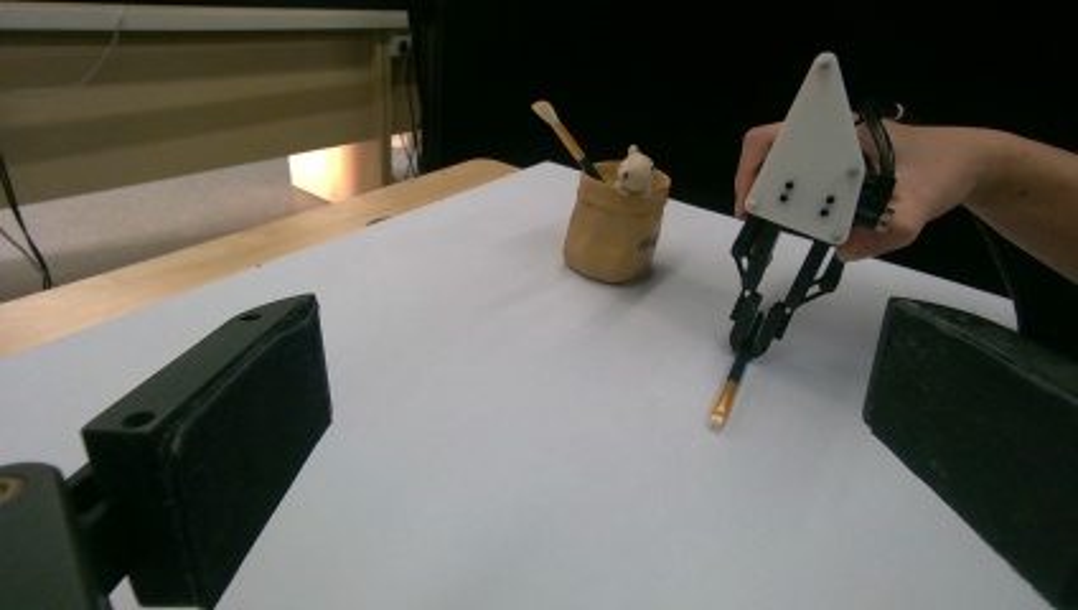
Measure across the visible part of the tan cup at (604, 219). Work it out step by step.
Actual size: about 7.2 cm
Edges: (574, 212), (660, 233)
Size in pixels = sqrt((660 - 574)^2 + (233 - 212)^2) = 89 px
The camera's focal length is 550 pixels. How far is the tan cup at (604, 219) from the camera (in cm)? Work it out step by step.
Depth = focal length * actual size / size in pixels = 550 * 7.2 / 89 = 44.5 cm
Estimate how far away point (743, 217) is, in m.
0.362
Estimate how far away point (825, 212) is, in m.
0.282
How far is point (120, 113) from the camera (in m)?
1.286
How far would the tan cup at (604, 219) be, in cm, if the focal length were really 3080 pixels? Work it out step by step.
Depth = focal length * actual size / size in pixels = 3080 * 7.2 / 89 = 249.2 cm
